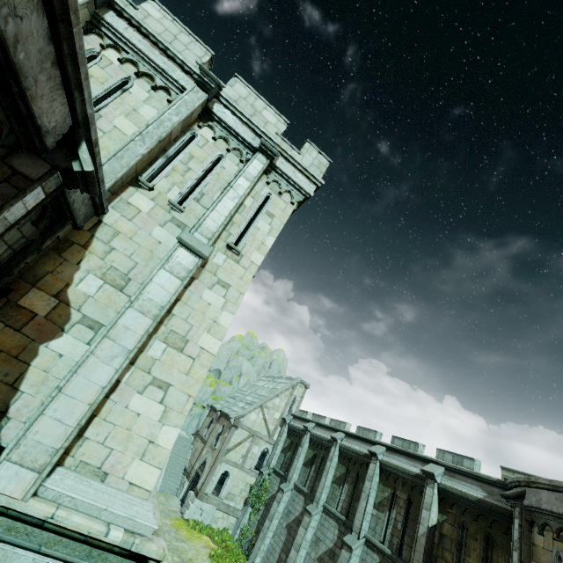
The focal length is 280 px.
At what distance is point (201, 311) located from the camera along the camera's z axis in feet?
23.9

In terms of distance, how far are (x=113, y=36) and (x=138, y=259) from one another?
6.76 metres

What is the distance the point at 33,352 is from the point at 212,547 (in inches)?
817

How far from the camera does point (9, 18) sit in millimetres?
2564

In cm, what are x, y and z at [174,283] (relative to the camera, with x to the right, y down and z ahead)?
(-254, 5, 670)

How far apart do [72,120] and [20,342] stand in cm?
426

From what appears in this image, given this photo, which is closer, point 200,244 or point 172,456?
point 200,244

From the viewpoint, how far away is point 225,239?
8258 mm

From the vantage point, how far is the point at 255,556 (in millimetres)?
18703

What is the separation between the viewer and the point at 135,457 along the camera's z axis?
5734mm

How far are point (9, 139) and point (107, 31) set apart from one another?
23.3ft

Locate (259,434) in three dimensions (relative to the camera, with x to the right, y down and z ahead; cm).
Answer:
(-192, 1357, 2503)

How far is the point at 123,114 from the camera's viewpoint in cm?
779

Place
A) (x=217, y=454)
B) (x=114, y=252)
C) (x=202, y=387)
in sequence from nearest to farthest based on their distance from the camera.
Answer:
(x=114, y=252)
(x=217, y=454)
(x=202, y=387)

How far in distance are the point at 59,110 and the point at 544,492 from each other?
1507 cm

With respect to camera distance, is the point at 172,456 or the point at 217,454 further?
the point at 172,456

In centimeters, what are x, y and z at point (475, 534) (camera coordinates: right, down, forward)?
(782, 1019, 1134)

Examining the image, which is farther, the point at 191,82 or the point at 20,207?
the point at 191,82

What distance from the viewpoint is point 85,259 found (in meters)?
6.38

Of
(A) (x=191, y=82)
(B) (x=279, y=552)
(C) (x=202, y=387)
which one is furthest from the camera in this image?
(C) (x=202, y=387)

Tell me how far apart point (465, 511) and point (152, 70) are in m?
20.3

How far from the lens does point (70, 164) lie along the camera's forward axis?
411 cm

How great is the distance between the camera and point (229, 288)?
7887 millimetres
